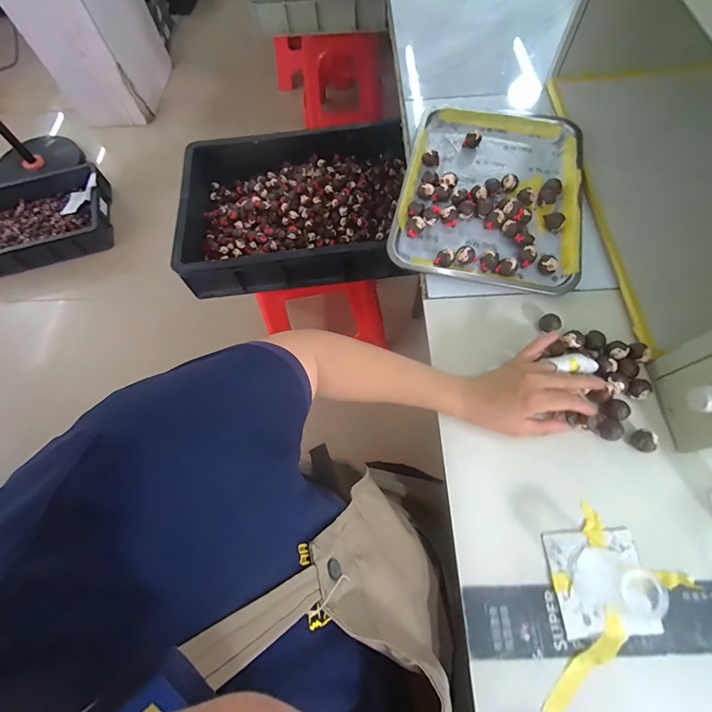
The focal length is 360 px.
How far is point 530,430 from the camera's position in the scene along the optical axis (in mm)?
399

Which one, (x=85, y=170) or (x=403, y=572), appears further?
(x=85, y=170)

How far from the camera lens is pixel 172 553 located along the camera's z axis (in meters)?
0.163

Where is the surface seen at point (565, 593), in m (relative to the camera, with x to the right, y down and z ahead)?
(0.208, 0.236, 0.360)

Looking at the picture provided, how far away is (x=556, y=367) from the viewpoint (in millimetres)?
399

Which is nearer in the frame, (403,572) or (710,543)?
(403,572)

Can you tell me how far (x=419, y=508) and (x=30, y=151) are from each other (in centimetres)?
247.0

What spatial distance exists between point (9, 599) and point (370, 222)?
0.861m

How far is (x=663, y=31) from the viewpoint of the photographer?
542mm

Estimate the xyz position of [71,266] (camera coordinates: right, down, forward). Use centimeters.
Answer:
(-125.7, -39.6, 160.1)

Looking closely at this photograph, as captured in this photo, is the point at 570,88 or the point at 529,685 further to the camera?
the point at 570,88

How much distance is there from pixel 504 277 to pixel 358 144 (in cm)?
66.1

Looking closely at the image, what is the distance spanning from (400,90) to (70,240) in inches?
60.41

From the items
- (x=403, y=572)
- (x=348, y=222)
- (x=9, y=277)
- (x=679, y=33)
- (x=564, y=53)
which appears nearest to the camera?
(x=403, y=572)

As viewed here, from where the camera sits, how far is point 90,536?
0.147 meters

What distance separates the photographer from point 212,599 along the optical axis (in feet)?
0.547

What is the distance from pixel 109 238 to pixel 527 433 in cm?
185.2

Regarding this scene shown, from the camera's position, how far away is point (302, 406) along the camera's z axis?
31.9 centimetres

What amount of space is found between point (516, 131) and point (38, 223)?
195.7 centimetres

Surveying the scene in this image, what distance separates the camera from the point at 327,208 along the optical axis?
87.0 cm

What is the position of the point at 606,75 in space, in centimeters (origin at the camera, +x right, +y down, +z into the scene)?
(42.8, -47.8, 61.9)

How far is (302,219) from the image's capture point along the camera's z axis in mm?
871

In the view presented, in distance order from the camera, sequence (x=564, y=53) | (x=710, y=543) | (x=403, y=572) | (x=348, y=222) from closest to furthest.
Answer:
1. (x=403, y=572)
2. (x=710, y=543)
3. (x=564, y=53)
4. (x=348, y=222)
